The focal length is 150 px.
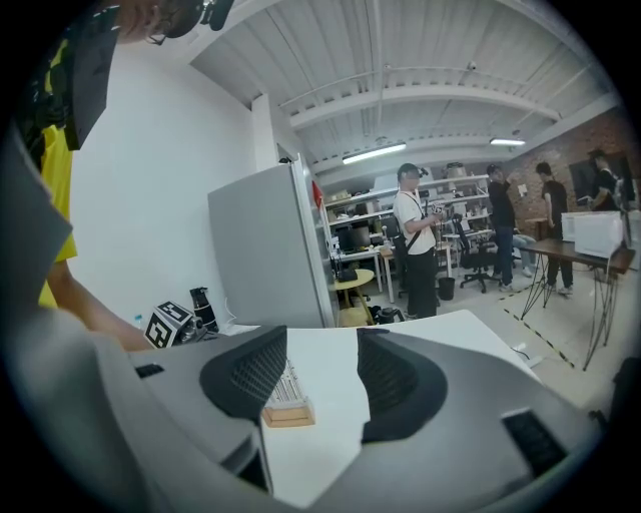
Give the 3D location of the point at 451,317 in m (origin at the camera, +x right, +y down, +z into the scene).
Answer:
(0.474, 0.226, 0.429)

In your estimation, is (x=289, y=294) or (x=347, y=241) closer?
(x=289, y=294)

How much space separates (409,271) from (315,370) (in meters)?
1.287

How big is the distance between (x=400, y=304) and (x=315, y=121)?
2794 mm

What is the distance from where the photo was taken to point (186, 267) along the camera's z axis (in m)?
0.621

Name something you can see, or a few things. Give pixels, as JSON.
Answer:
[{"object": "striped card", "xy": [282, 383]}]

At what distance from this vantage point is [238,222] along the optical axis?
67.8 cm

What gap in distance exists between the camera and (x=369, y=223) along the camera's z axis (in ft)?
10.506

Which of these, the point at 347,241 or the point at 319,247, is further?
the point at 347,241

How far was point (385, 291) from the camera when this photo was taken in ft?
7.892

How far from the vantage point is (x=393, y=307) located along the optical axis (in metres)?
1.924

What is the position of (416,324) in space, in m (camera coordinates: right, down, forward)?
(0.348, 0.253, 0.474)

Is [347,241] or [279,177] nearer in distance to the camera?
[279,177]

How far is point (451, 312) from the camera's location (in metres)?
1.421

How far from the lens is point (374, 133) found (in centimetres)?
232.0

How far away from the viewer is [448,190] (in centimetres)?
259.9

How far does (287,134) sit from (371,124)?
5.105 feet

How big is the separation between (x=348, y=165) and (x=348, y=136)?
37.68 inches
